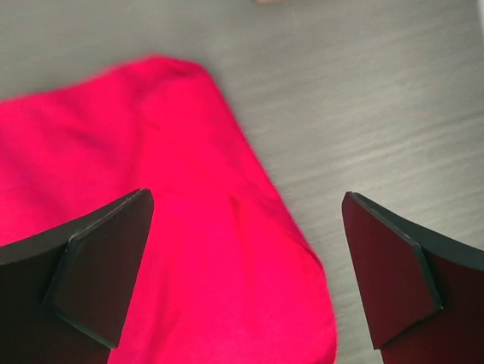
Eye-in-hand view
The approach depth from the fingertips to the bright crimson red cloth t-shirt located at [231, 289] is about 1.1 inches.
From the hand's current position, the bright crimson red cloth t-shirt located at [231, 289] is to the left.
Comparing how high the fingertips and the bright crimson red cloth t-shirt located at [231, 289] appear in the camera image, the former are higher.
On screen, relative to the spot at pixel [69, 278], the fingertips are higher.
